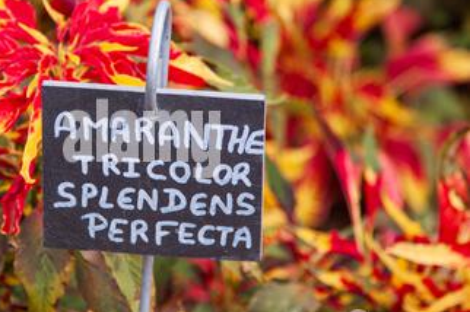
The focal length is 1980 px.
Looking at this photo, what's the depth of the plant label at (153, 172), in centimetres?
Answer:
94 centimetres
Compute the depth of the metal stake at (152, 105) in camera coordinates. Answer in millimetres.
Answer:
919 millimetres
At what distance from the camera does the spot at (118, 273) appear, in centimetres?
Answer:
100 centimetres
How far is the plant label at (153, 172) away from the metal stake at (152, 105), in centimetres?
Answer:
4 centimetres
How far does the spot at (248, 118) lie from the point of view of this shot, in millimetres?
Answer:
920 millimetres
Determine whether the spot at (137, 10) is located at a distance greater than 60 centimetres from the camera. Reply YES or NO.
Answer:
YES
